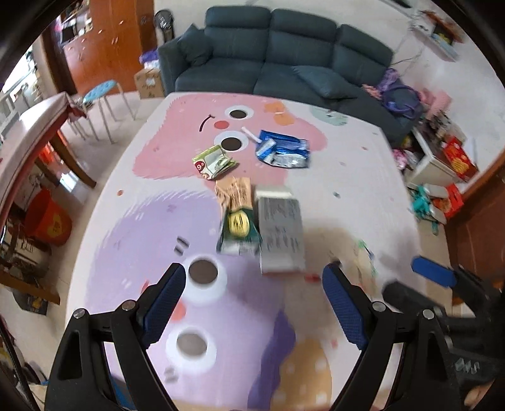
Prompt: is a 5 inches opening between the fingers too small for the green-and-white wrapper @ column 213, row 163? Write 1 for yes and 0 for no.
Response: 0

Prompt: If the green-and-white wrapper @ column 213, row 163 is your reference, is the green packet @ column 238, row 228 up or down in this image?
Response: Down.

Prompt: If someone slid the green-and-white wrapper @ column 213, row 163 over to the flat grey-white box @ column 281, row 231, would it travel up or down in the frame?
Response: Down.

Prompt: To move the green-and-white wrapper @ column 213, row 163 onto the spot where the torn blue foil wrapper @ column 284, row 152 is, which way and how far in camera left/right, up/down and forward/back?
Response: Right by 4.9 inches, up by 1.0 inches and forward by 0.8 inches.

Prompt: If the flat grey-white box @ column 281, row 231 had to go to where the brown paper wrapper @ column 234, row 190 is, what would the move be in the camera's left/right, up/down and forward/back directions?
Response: Left by 2.5 inches, up by 2.2 inches and forward by 0.3 inches.

